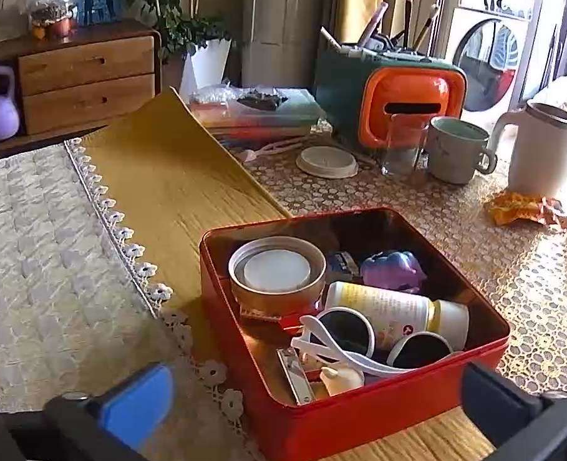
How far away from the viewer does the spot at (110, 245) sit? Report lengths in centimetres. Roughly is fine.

46 cm.

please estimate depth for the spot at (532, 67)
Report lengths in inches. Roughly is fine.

92 in.

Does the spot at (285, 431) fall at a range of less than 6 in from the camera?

Nope.

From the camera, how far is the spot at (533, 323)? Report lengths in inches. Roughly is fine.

16 in.

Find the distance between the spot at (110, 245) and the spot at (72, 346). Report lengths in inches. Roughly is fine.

5 in.

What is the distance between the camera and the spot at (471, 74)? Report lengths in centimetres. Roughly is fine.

195 cm.

